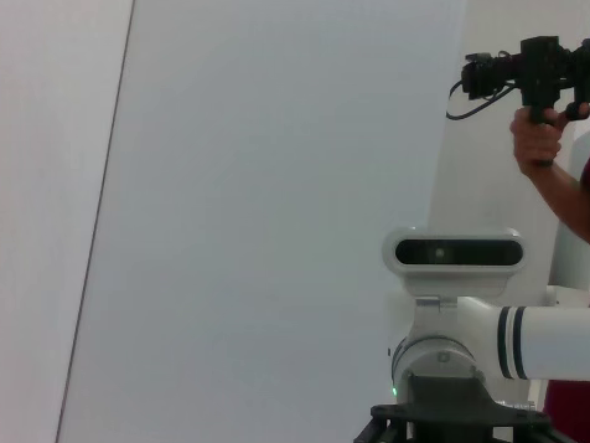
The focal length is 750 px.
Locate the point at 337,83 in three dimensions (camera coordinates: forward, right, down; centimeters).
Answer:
(91.1, 5.1, -16.4)

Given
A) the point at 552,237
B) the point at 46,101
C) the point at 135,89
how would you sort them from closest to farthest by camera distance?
the point at 46,101 → the point at 135,89 → the point at 552,237

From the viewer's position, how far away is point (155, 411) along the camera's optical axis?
2.882 ft

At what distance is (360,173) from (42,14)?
0.379 metres

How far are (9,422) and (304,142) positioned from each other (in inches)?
17.54

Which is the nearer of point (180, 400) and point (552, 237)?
point (180, 400)

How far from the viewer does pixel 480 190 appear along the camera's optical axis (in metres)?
1.782

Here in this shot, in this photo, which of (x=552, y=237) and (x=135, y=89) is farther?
(x=552, y=237)

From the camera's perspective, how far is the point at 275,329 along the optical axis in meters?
0.879

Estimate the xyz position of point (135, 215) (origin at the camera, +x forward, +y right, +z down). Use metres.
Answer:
(0.912, -0.191, -0.007)

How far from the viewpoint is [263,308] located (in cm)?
88.4

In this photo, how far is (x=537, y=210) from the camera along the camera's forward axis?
5.807 feet

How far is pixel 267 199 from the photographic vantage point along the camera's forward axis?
902 millimetres

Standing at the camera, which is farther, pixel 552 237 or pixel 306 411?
pixel 552 237

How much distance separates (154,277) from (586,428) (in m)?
0.619

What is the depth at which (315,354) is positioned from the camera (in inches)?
34.28

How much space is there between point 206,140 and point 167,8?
0.558ft

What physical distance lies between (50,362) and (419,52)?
556 mm

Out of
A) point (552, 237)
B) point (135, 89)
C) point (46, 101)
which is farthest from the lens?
point (552, 237)

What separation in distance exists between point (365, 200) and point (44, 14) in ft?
1.295

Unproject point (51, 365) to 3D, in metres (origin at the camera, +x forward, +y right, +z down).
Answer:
(0.851, -0.273, 0.162)

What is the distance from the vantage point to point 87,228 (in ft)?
2.951

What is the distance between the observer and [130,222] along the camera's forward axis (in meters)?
0.912
